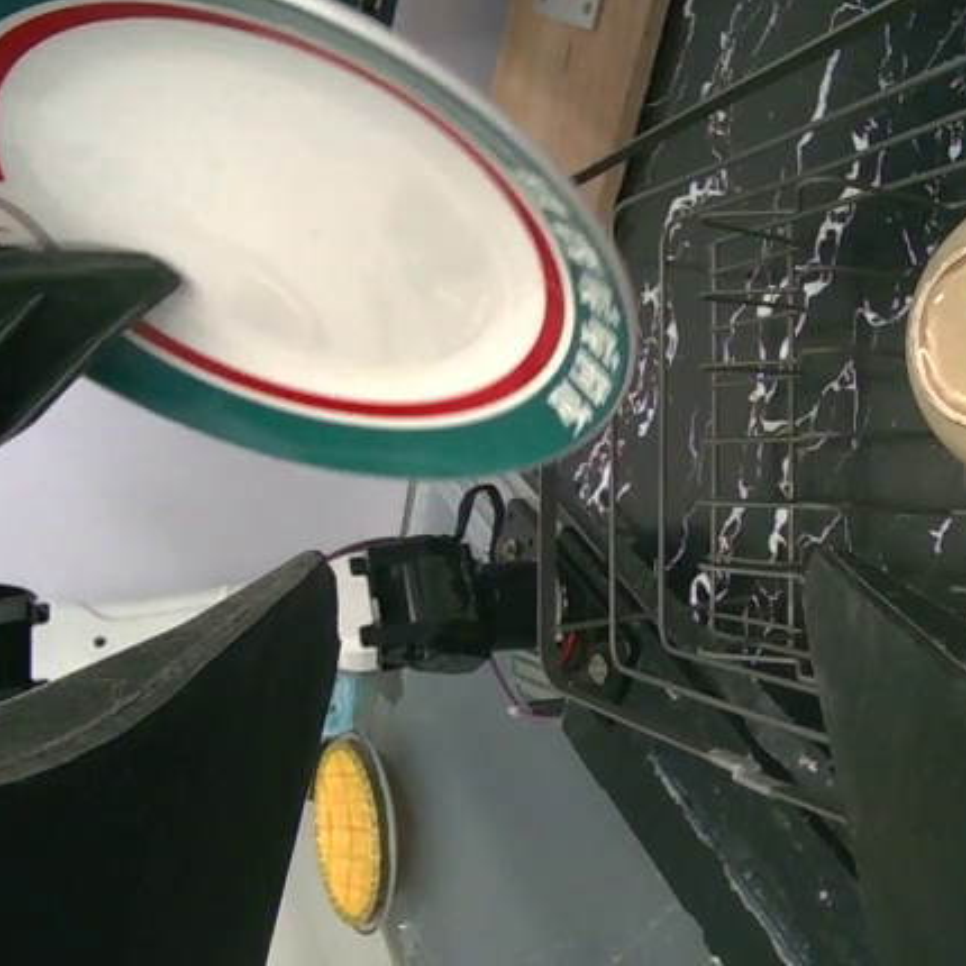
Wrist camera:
Input: gripper close to the plate at pixel (113, 95): should it move right or left to back off?
Output: right
Input: Does the gripper overshoot the plate at pixel (113, 95) with its fingertips when it advances 50 mm in its pointing direction? (yes/no)
Output: No.
